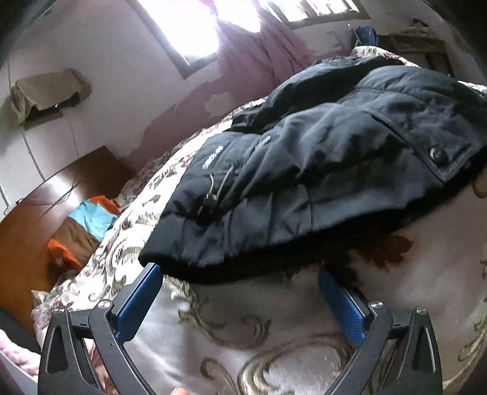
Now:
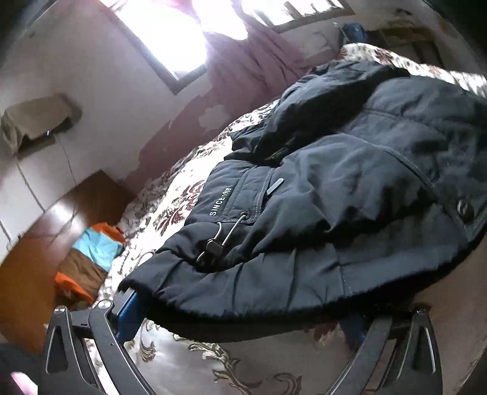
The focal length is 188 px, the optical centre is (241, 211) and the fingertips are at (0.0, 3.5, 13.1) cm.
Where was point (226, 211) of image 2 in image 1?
[217, 164]
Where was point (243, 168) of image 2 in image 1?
[238, 134]
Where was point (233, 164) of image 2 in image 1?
[229, 133]
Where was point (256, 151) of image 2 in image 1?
[252, 124]
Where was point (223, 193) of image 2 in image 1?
[216, 150]
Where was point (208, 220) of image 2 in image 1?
[201, 174]
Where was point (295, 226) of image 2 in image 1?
[272, 171]
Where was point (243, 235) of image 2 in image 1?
[232, 184]
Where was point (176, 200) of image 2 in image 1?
[174, 165]
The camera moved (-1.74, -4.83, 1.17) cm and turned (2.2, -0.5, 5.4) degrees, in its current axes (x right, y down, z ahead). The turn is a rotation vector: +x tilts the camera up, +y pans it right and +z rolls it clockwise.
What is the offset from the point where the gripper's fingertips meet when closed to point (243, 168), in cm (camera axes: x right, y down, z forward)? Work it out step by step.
Same point in image 1: (238, 134)
Lens distortion: too large to triangulate
Estimated depth ≈ 29.5 cm
Right of the camera ≈ 0.5 cm
Down from the camera ≈ -6.8 cm
From the fingertips = (right, down, depth) - fingertips = (0.5, -6.8, 29.5) - (0.0, 3.5, 13.1) = (0.5, -10.3, 16.4) cm
Would the fingertips close on that exact spot? no
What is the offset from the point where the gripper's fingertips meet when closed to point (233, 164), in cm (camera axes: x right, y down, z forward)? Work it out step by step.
Same point in image 1: (229, 133)
Lens distortion: too large to triangulate
Estimated depth ≈ 31.7 cm
Right of the camera ≈ -1.3 cm
Down from the camera ≈ -8.1 cm
From the fingertips = (right, down, depth) - fingertips = (-1.3, -8.1, 31.7) - (0.0, 3.5, 13.1) = (-1.3, -11.6, 18.6) cm
Would the fingertips close on that exact spot? no
